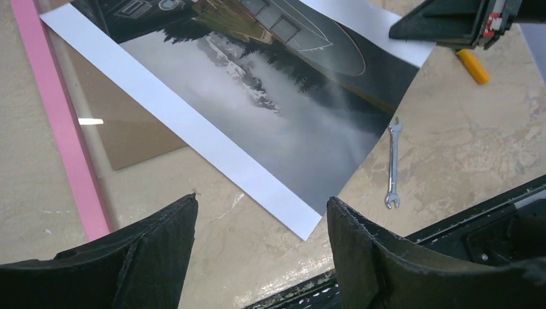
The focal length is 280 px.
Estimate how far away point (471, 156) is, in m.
0.440
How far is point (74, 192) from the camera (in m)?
0.271
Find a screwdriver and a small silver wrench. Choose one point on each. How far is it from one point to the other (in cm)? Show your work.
Screwdriver: at (472, 64), depth: about 46.5 cm
Small silver wrench: at (395, 127), depth: about 40.9 cm
Gap in the image plane: about 19.4 cm
Depth gap = 46.5 - 40.9 = 5.6 cm
Straight-line distance = sqrt(gap in the image plane^2 + depth gap^2) = sqrt(19.4^2 + 5.6^2) = 20.2 cm
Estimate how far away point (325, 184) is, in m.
0.363
